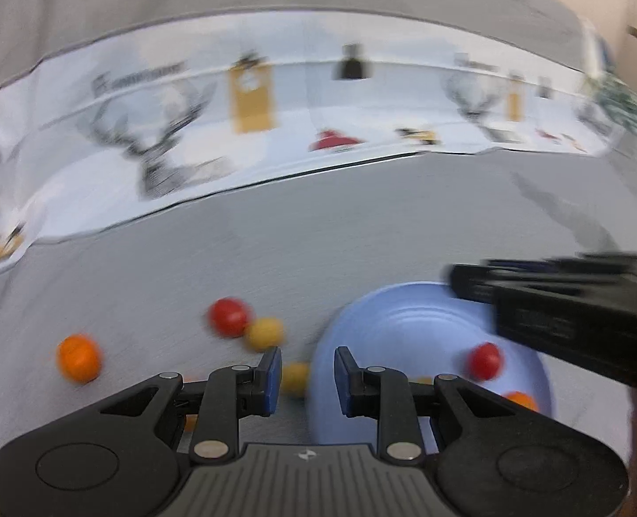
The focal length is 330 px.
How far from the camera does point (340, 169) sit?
42.0cm

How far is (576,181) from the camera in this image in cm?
53.0

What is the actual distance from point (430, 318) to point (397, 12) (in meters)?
0.506

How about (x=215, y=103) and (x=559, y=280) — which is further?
(x=215, y=103)

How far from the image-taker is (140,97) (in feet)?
1.216

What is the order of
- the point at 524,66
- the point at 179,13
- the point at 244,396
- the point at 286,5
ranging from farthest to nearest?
1. the point at 524,66
2. the point at 286,5
3. the point at 179,13
4. the point at 244,396

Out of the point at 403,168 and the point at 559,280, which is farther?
the point at 403,168

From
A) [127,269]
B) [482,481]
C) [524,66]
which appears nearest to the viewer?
[482,481]

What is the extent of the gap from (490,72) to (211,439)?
31.16 inches

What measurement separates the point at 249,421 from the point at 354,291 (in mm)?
146

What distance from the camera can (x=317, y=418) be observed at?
19.3 centimetres

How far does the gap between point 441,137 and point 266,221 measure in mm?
353

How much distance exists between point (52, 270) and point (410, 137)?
20.68 inches

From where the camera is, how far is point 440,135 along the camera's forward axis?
1.676 ft

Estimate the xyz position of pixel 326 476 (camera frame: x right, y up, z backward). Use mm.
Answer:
(2, -41, -52)

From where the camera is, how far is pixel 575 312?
0.238ft

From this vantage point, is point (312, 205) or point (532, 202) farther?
point (532, 202)

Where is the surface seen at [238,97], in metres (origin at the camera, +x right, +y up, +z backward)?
(-0.117, 0.240, -0.437)

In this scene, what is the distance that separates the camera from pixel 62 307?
0.240m

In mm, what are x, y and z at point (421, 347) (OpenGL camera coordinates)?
(85, -73, -254)

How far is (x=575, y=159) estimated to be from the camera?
0.618 metres

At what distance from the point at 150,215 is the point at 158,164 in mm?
108

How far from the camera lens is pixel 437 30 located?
0.477m
